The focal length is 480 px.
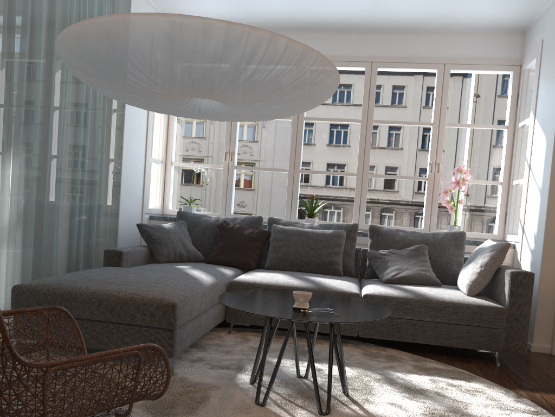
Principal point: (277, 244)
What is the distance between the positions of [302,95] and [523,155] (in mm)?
25730

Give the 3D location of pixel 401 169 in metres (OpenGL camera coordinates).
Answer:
(14.68, 8.89, -56.58)

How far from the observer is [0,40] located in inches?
105

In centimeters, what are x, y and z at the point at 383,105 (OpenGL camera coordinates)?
(1264, 1655, -5717)

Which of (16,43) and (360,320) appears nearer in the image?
(360,320)

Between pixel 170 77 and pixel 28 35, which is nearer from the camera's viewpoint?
pixel 170 77

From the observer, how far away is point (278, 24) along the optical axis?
4747 mm

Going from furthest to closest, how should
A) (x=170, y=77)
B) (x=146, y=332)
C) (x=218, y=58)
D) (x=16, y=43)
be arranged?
1. (x=16, y=43)
2. (x=146, y=332)
3. (x=170, y=77)
4. (x=218, y=58)

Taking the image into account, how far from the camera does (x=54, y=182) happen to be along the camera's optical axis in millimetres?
3255

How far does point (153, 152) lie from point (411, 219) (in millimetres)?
32089

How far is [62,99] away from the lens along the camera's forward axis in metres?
3.26

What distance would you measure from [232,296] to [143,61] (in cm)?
115

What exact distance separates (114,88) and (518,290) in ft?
9.01

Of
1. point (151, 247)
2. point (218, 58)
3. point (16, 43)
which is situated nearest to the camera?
point (218, 58)

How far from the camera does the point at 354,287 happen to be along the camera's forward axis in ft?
11.5

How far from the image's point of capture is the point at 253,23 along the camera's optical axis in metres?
4.78

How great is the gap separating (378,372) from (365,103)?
287 centimetres

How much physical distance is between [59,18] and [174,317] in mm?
2181

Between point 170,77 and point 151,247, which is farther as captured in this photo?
point 151,247

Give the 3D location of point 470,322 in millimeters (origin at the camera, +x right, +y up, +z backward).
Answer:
(1295, -523, -3212)

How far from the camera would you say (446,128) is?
178 feet

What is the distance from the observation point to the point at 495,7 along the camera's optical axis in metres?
4.06

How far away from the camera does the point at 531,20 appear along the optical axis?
14.0ft
